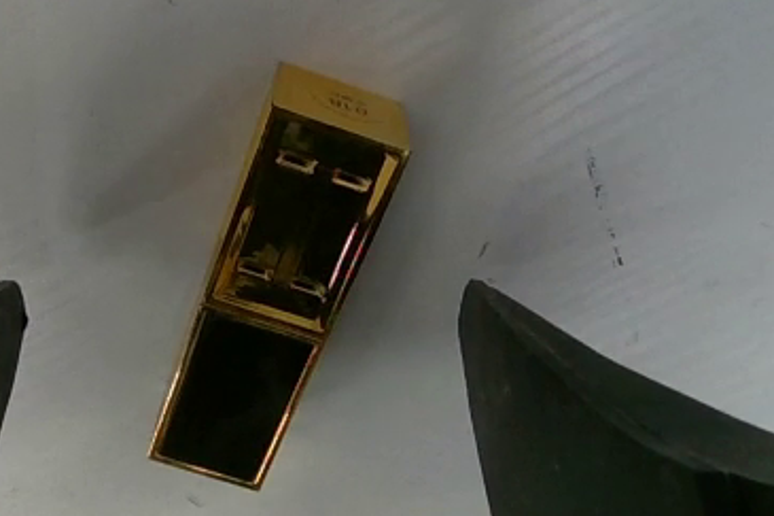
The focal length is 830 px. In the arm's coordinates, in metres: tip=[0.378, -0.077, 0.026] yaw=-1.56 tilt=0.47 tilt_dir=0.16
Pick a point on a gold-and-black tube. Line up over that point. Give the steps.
Gold-and-black tube: at (285, 266)
Where the gripper would land: (238, 306)
Offset right in the image: about 0.009 m
Offset up in the image: about 0.012 m
Image right, in the arm's axes = (cos(yaw), sin(yaw)) = (cos(-1.56), sin(-1.56)) = (0.011, -1.000)
Image up, in the arm's axes = (-sin(yaw), cos(yaw)) = (1.000, 0.011)
Move = offset right * image right + offset up * image up = 0.009 * (0.011, -1.000) + 0.012 * (1.000, 0.011) = (0.012, -0.009) m
Goal = tip + move = (0.378, -0.077) + (0.012, -0.009) = (0.390, -0.086) m
Distance to move = sqrt(0.012^2 + (-0.009)^2) = 0.015 m
Lined up before moving (within 0.02 m)? 0.015 < 0.02, so yes
